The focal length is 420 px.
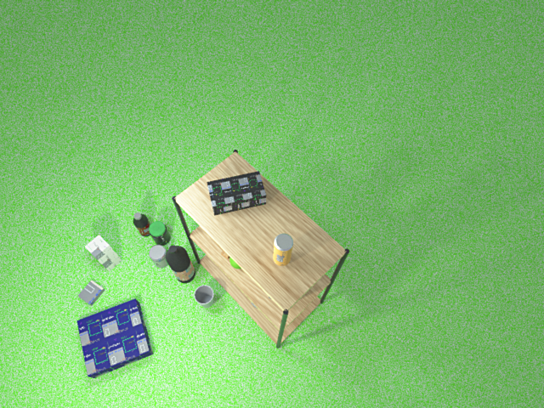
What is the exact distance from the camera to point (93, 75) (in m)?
2.423

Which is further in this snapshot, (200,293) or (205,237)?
(200,293)

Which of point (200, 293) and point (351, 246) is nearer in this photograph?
point (200, 293)

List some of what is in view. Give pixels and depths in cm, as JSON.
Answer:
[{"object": "cup", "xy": [204, 296], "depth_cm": 183.1}, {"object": "jar", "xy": [159, 233], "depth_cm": 183.9}, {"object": "can", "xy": [158, 256], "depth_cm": 180.1}, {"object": "bottle", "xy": [180, 263], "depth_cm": 165.4}]

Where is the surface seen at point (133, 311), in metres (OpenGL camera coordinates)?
(-0.576, -0.446, -1.723)

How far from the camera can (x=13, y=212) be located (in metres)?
2.001

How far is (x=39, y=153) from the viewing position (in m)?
2.163

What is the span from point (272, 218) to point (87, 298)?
98.4 centimetres

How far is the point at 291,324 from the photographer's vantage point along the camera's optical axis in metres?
1.771

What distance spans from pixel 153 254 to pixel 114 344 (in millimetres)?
389

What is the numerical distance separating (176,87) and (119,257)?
1059mm

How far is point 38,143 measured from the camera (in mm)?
2192

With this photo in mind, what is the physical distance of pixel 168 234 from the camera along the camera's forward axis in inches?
75.30

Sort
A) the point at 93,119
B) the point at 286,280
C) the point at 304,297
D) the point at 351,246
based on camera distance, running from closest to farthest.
the point at 286,280 → the point at 304,297 → the point at 351,246 → the point at 93,119

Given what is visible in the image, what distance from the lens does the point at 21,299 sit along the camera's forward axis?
1.809m

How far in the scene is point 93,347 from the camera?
1.654 meters

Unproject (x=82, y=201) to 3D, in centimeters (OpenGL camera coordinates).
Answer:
(-93.3, 1.4, -204.0)

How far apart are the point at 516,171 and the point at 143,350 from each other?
2.015m
